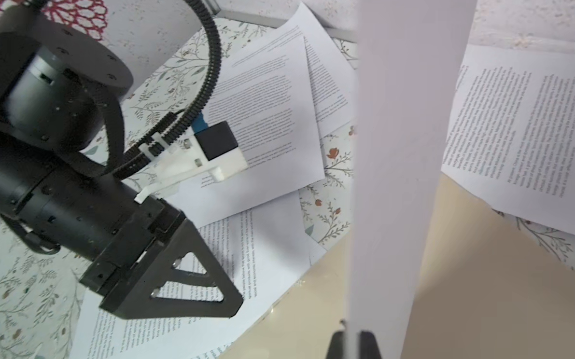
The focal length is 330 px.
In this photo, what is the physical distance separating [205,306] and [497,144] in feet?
0.995

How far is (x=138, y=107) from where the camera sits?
0.682 m

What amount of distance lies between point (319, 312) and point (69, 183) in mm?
216

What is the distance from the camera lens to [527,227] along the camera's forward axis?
0.252 meters

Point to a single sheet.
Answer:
[411, 85]

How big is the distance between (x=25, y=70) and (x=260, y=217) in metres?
0.240

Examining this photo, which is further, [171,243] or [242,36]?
[242,36]

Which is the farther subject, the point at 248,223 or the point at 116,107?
the point at 248,223

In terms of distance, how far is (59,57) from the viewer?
21.5 cm

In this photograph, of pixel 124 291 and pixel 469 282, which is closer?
pixel 124 291

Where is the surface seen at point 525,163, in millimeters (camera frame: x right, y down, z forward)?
(233, -15, 278)

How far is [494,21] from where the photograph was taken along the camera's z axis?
360mm

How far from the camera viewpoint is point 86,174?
0.262m

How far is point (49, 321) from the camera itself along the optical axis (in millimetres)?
479

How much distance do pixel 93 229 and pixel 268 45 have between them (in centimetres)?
44.1

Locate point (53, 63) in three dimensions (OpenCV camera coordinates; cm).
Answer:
(-13.0, -6.3, 21.5)

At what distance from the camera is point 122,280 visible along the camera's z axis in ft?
0.783

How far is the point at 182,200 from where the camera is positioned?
485 mm
